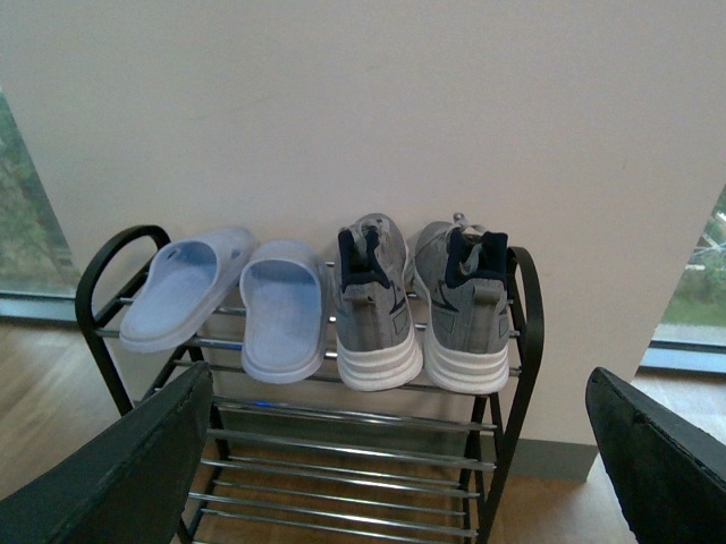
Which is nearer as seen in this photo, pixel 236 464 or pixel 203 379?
pixel 203 379

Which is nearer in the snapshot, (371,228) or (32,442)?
(371,228)

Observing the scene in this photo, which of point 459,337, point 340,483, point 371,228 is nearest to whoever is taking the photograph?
point 459,337

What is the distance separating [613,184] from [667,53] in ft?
0.44

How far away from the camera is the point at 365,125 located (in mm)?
514

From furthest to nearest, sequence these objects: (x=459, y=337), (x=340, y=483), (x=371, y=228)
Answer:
(x=340, y=483), (x=371, y=228), (x=459, y=337)

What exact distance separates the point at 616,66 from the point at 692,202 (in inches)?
7.12

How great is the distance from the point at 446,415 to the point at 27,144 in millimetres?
749

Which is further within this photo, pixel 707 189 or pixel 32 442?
pixel 32 442

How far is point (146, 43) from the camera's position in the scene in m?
0.50

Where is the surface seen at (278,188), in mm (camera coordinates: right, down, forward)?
(-105, -110, 560)

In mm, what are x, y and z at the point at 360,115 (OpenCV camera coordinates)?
(-4, -184, 510)

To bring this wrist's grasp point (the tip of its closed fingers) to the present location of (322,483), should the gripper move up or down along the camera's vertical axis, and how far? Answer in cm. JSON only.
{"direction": "down", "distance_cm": 37.0}

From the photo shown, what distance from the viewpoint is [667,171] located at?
1.611 ft

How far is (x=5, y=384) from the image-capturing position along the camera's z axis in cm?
117.6

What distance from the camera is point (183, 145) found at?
556 mm

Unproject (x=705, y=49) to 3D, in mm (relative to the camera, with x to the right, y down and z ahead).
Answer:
(328, -219, 430)

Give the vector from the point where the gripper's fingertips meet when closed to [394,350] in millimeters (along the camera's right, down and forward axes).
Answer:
(20, 44, 308)

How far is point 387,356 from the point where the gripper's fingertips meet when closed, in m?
0.31

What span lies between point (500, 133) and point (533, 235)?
0.13 m

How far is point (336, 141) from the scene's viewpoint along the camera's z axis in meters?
0.53

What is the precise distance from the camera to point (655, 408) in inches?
3.25

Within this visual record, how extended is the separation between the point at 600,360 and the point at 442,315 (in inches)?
13.88

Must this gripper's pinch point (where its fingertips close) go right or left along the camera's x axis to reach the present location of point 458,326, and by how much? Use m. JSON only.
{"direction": "right", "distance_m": 0.073}

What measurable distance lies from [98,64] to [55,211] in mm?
234

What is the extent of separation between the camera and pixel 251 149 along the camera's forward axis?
21.44 inches

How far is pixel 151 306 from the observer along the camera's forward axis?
45.7 centimetres
